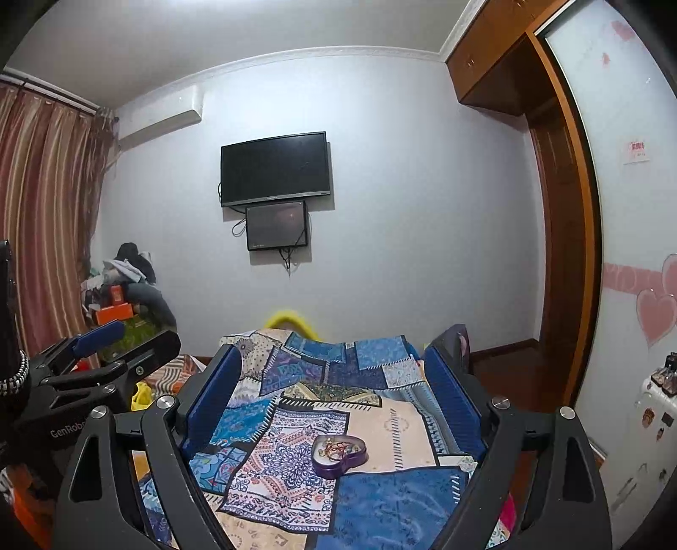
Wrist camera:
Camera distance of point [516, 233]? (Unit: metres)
Around 1.63 metres

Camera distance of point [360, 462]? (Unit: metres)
Around 0.37 metres

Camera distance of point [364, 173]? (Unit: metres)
Around 1.60 metres

